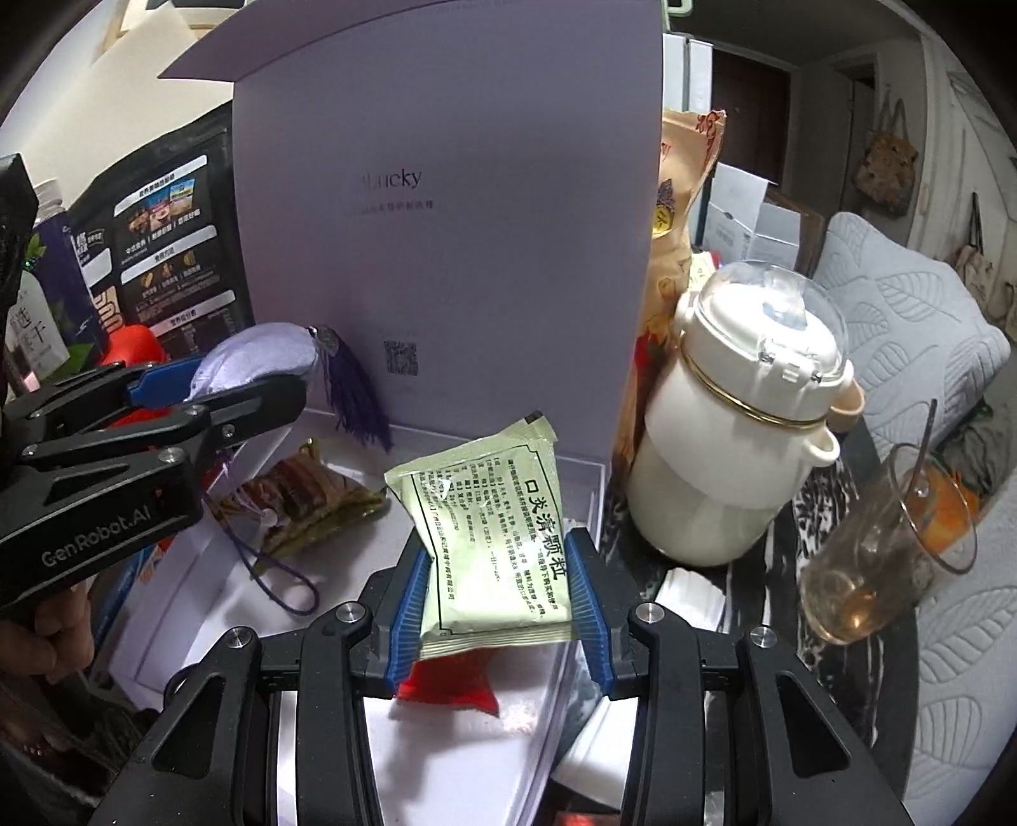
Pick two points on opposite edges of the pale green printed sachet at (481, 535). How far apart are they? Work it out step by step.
Actual span: about 4.4 cm
Endpoints: (424, 543), (563, 526)
Span in pixels = sqrt((563 - 424)^2 + (543 - 526)^2) = 140 px
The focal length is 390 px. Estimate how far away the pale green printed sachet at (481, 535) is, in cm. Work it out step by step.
Depth = focal length * actual span / span in pixels = 390 * 4.4 / 140 = 12.3 cm
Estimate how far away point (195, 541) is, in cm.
17.6
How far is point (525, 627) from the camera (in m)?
0.104
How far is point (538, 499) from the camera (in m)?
0.127
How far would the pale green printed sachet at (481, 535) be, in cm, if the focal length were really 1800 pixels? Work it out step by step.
Depth = focal length * actual span / span in pixels = 1800 * 4.4 / 140 = 56.6 cm
